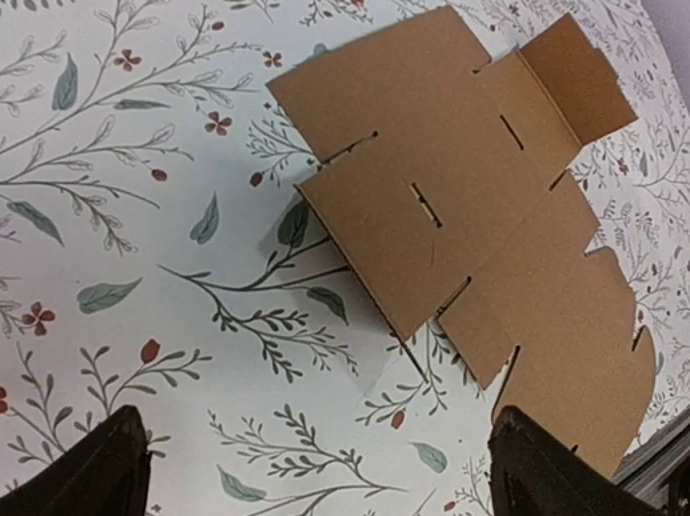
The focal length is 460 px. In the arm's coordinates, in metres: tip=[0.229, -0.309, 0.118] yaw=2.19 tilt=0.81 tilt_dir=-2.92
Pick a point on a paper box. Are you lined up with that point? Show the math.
Paper box: at (445, 194)
Going straight down, the gripper lands at: (223, 384)
Error right in the picture: about 0.130 m
Error up in the picture: about 0.108 m
Picture right, in the arm's axes = (cos(yaw), sin(yaw)) = (cos(2.19), sin(2.19)) = (-0.580, 0.814)
Picture up, in the arm's axes = (-sin(yaw), cos(yaw)) = (-0.814, -0.580)
Move = error right * picture right + error up * picture up = 0.130 * (-0.580, 0.814) + 0.108 * (-0.814, -0.580) = (-0.163, 0.043) m
Goal = tip + move = (0.229, -0.309) + (-0.163, 0.043) = (0.066, -0.266) m
Distance to move = sqrt((-0.163)^2 + 0.043^2) = 0.169 m
Lined up (within 0.02 m)? 0.169 >= 0.02, so no
